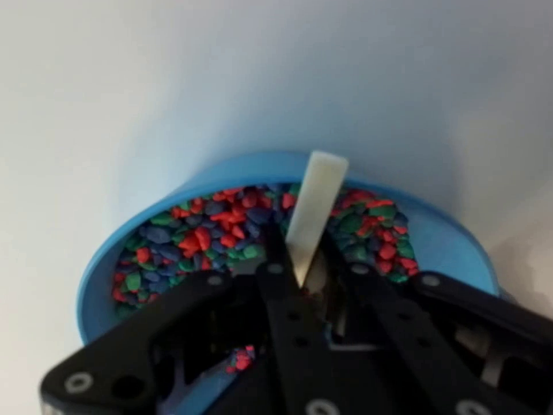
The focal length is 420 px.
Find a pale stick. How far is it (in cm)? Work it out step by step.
Pixel: (318, 192)
Opposite edges: (292, 213), (326, 223)
Apparent span = sqrt((326 - 292)^2 + (223 - 213)^2) = 35 px
Actual span ≈ 1.2 cm
Distance = focal length * actual span / apparent span = 420 * 1.2 / 35 = 14.4 cm
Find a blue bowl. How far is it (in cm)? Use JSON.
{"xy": [442, 242], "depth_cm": 17.2}
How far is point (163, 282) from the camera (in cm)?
19.4
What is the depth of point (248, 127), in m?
0.196
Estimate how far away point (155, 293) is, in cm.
19.9
